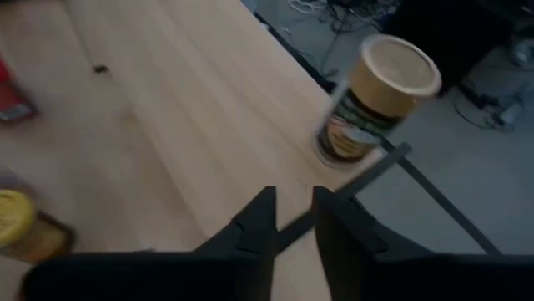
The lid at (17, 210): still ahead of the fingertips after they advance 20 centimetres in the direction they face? no
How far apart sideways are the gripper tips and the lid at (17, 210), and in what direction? left by 8.8 inches
